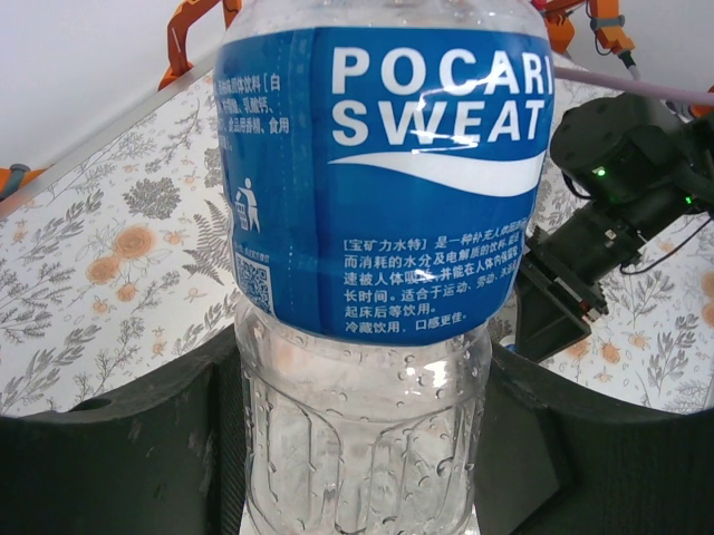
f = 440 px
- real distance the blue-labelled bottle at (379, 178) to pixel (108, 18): 0.572 m
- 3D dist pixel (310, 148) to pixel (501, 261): 0.037 m
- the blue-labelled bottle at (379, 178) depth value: 0.060 m
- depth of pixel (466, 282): 0.070 m
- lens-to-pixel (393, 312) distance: 0.067 m
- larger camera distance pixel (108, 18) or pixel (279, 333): pixel (108, 18)
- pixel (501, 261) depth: 0.074 m
